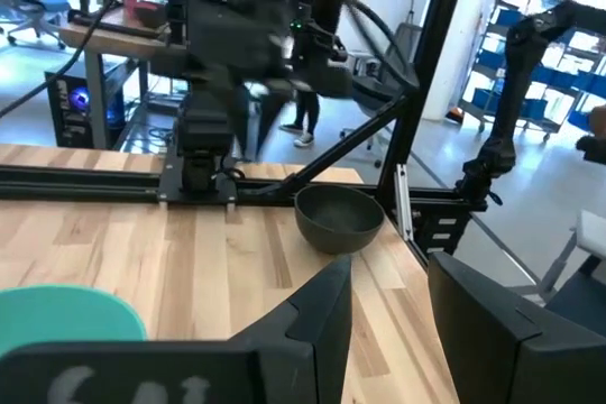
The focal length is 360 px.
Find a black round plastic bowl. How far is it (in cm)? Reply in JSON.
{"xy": [338, 213], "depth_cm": 65.3}
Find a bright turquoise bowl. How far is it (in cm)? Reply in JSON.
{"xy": [46, 313], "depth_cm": 22.4}
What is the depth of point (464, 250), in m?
2.431
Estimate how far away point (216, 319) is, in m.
0.440
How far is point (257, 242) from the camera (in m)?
0.585
